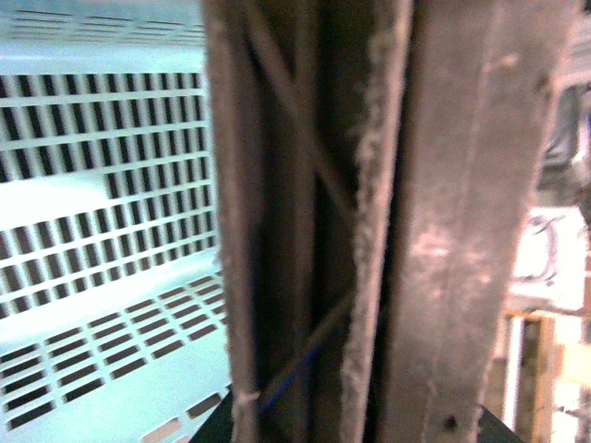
Quick one: depth of the surface at (128,194) (m)? Tell me briefly. Answer: 0.296 m or so.
What's the distance from my viewpoint to the surface at (66,72) (m)? Tell me briefly. Answer: The surface at (66,72) sits about 0.241 m away.
The surface at (136,207) further away than the surface at (26,234)? (yes/no) Answer: yes
Camera distance of the surface at (127,243) (m)? Tell me briefly. Answer: Depth: 0.307 m.
So how far away from us is the surface at (19,335) in this picture (m)? Tell me briefly. Answer: It's roughly 0.275 m from the lens.
Tell me how far into the scene the surface at (30,344) sits, measured from the camera. Use m. Tell me briefly. Answer: Somewhere near 0.281 m.
